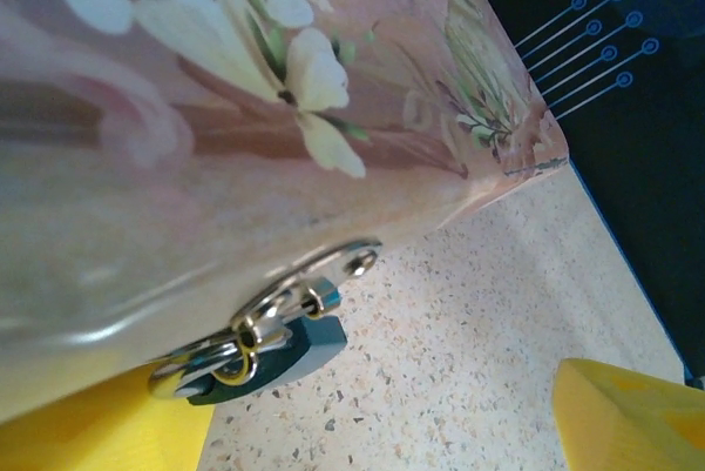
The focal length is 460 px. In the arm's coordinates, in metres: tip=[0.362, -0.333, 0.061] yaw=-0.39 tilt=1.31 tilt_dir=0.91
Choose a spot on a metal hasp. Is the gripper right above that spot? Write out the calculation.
Metal hasp: pixel (306, 293)
Spot straight below the gripper: (250, 427)
Gap right in the image ≈ -0.029 m, ignoring height (the point only appears right of the landing spot because of the viewpoint)
Gap up in the image ≈ 0.003 m
Image right, in the arm's axes = (cos(yaw), sin(yaw)) = (cos(-0.39), sin(-0.39)) = (0.925, -0.380)
Image up, in the arm's axes = (-sin(yaw), cos(yaw)) = (0.380, 0.925)
Move = gap right × image right + gap up × image up = -0.029 × (0.925, -0.380) + 0.003 × (0.380, 0.925) = (-0.026, 0.014) m
Target = tip + move = (0.362, -0.333) + (-0.026, 0.014) = (0.336, -0.319) m
Length of the move = √((-0.026)² + 0.014²) = 0.030 m
Lined up (within 0.02 m)? 0.030 ≥ 0.02, so no
